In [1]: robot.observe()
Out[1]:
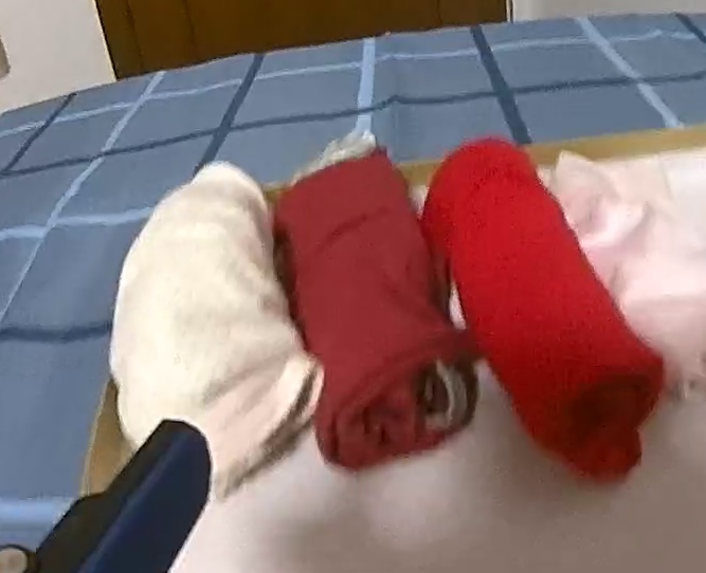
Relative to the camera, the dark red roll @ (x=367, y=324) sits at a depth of 21.9 centimetres.
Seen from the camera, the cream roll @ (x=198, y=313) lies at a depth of 21.0 centimetres.
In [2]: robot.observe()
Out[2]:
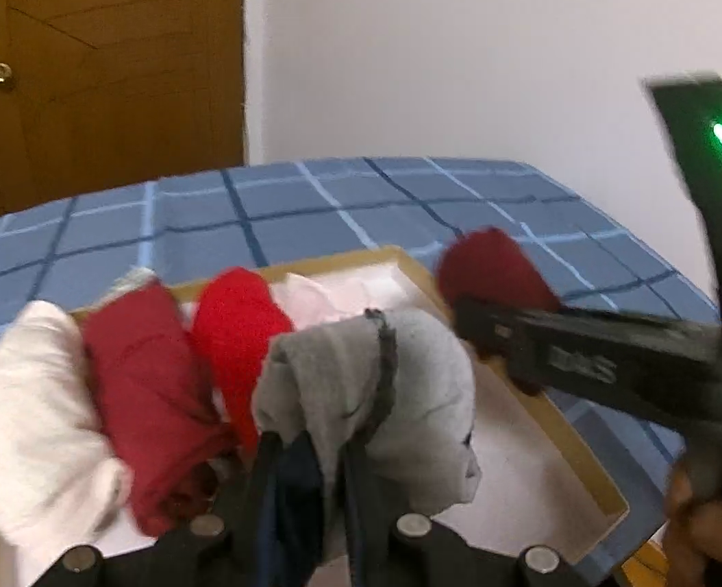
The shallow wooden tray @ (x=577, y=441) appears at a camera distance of 20.2 centimetres.
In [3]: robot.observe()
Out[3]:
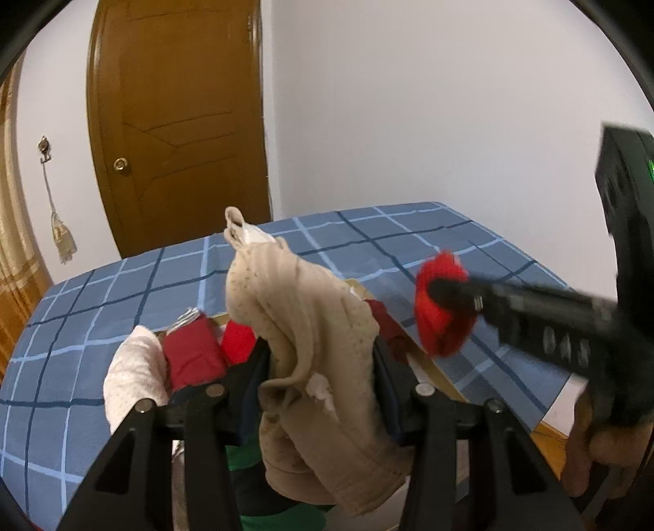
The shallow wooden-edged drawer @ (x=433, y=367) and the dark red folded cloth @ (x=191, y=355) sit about 22.3 centimetres from each other.
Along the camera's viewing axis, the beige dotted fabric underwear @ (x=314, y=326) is 9.4 centimetres out.
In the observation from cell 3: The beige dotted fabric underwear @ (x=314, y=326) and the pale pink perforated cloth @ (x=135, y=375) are 16.7 centimetres apart.
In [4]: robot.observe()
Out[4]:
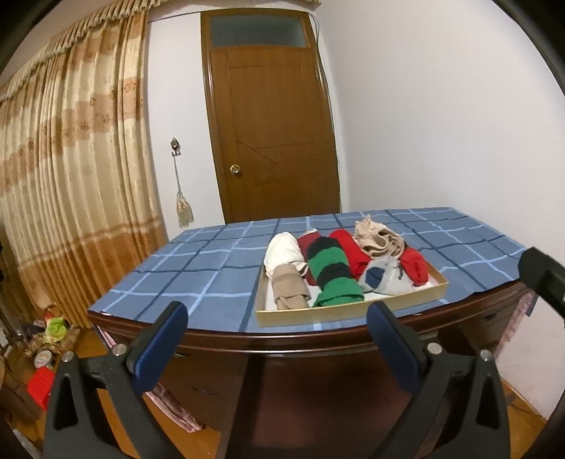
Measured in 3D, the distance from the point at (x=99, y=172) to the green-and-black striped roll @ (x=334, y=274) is 151.9 centimetres.
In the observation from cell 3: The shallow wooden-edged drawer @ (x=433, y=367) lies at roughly 21.0 centimetres from the camera.
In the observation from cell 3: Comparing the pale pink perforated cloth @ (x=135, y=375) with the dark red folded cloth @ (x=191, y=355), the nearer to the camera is the pale pink perforated cloth.
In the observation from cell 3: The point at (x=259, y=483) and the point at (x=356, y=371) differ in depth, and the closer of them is the point at (x=356, y=371).
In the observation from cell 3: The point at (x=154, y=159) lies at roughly 86.8 centimetres from the camera.
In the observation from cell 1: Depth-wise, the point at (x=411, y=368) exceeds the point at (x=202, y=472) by 9.9 centimetres.
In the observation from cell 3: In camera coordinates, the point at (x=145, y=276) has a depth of 38.7 centimetres.
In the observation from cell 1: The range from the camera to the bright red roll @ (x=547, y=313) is 19.6 centimetres.
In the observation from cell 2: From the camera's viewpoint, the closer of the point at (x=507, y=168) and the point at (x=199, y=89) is the point at (x=507, y=168).
